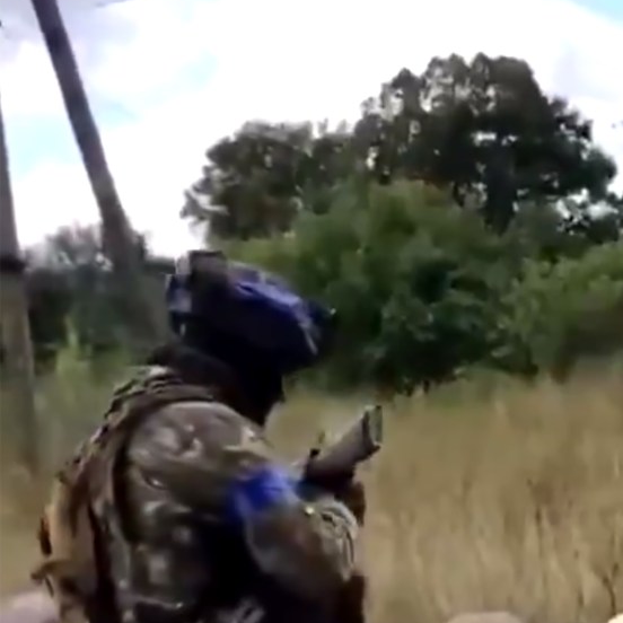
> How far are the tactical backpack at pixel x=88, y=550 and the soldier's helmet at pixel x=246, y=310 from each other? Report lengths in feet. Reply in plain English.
~1.5 feet
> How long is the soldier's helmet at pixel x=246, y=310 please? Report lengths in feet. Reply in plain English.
close to 0.9 feet
